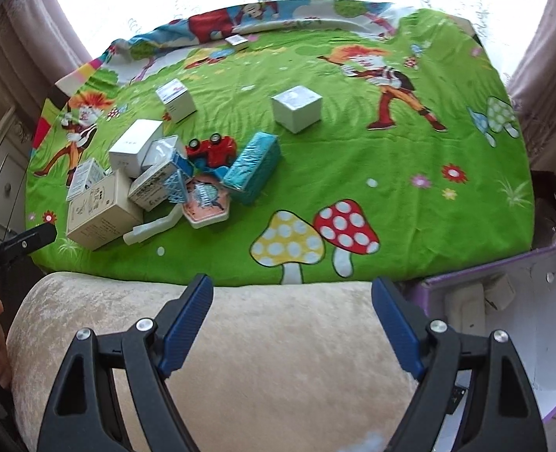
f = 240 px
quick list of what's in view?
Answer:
small boxes, red toy vehicle, white tube, patterned green cloth, plush beige surface, pale bin
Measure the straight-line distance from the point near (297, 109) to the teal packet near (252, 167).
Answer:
8.6 cm
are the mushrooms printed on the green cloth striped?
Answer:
no, they're spotted
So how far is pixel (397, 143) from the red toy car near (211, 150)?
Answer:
20.9 cm
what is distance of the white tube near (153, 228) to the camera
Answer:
23.1 cm
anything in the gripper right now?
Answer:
no, it's empty
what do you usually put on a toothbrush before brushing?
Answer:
toothpaste
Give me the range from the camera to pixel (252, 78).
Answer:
33.2 cm
